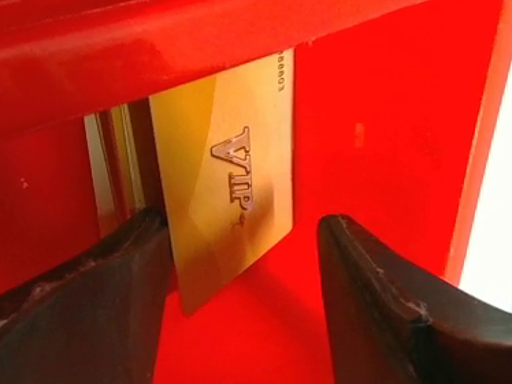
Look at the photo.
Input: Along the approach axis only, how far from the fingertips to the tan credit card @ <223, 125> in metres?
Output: About 0.015m
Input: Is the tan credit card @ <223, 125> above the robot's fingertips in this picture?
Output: Yes
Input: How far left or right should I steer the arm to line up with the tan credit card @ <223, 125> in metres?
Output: Left by 0.005m
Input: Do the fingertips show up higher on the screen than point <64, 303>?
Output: Yes
